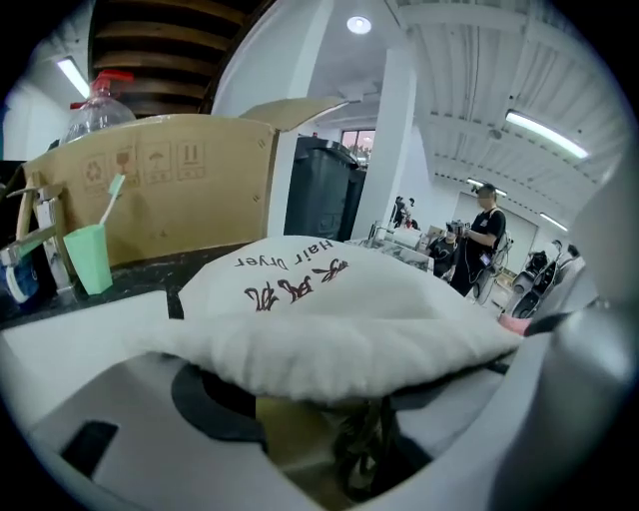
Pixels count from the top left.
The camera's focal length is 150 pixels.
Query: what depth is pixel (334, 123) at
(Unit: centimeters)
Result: 533.9
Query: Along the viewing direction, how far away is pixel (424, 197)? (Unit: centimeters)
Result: 463.0
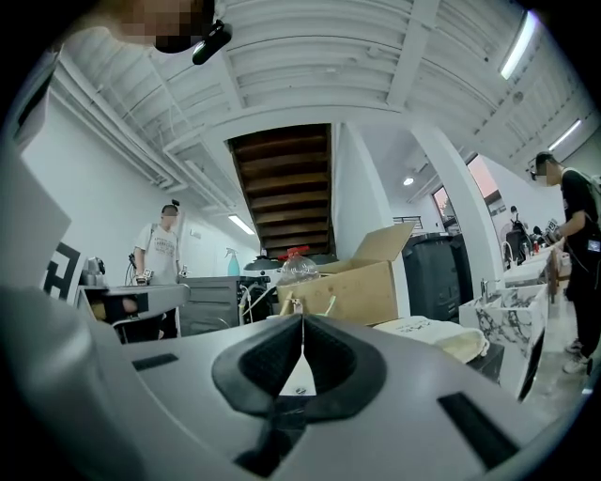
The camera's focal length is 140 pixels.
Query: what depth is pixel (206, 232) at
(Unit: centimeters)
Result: 272.4
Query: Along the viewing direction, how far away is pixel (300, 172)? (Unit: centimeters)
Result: 185.2
